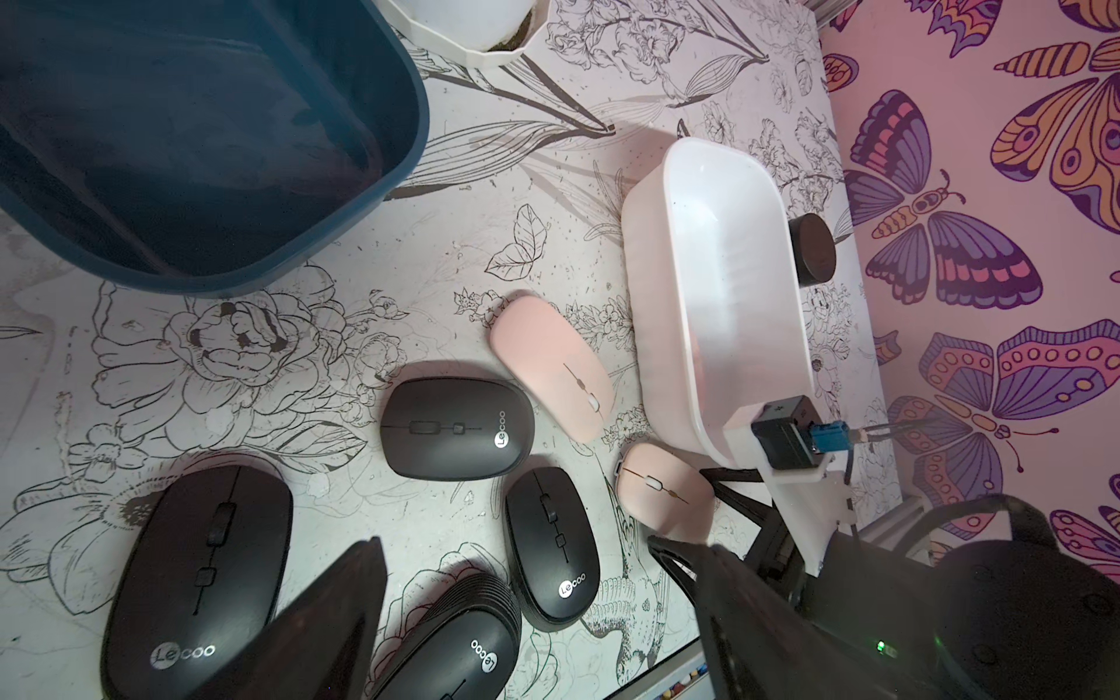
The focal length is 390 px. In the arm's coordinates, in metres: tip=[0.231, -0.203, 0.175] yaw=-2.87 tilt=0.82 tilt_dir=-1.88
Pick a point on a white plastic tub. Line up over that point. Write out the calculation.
White plastic tub: pixel (706, 227)
Going straight down, the gripper lands at: (402, 482)
Gap right in the picture ~ 0.278 m
Gap up in the picture ~ 0.213 m
Picture right, in the arm's axes = (cos(yaw), sin(yaw)) = (cos(-2.87), sin(-2.87)) = (-0.963, -0.268)
Picture up, in the arm's axes = (-sin(yaw), cos(yaw)) = (0.268, -0.963)
Move = gap right * picture right + gap up * picture up = 0.278 * (-0.963, -0.268) + 0.213 * (0.268, -0.963) = (-0.211, -0.280) m
Goal = tip + move = (0.231, -0.203) + (-0.211, -0.280) = (0.020, -0.483) m
Length of the move = sqrt((-0.211)**2 + (-0.280)**2) = 0.351 m
Lined up before the move (within 0.02 m)? 0.351 >= 0.02, so no
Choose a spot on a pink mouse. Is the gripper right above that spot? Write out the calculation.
Pink mouse: pixel (542, 348)
Going straight down, the gripper lands at: (402, 482)
Gap right in the picture ~ 0.085 m
Gap up in the picture ~ 0.080 m
Picture right, in the arm's axes = (cos(yaw), sin(yaw)) = (cos(-2.87), sin(-2.87)) = (-0.963, -0.268)
Picture up, in the arm's axes = (-sin(yaw), cos(yaw)) = (0.268, -0.963)
Move = gap right * picture right + gap up * picture up = 0.085 * (-0.963, -0.268) + 0.080 * (0.268, -0.963) = (-0.060, -0.100) m
Goal = tip + move = (0.231, -0.203) + (-0.060, -0.100) = (0.171, -0.303) m
Length of the move = sqrt((-0.060)**2 + (-0.100)**2) = 0.117 m
Lined up (within 0.02 m)? 0.117 >= 0.02, so no
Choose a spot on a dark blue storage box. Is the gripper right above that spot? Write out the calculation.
Dark blue storage box: pixel (212, 129)
Going straight down, the gripper lands at: (402, 482)
Gap right in the picture ~ -0.110 m
Gap up in the picture ~ 0.180 m
Picture right, in the arm's axes = (cos(yaw), sin(yaw)) = (cos(-2.87), sin(-2.87)) = (-0.963, -0.268)
Picture up, in the arm's axes = (-sin(yaw), cos(yaw)) = (0.268, -0.963)
Move = gap right * picture right + gap up * picture up = -0.110 * (-0.963, -0.268) + 0.180 * (0.268, -0.963) = (0.154, -0.144) m
Goal = tip + move = (0.231, -0.203) + (0.154, -0.144) = (0.385, -0.347) m
Length of the move = sqrt(0.154**2 + (-0.144)**2) = 0.211 m
Lined up (within 0.02 m)? 0.211 >= 0.02, so no
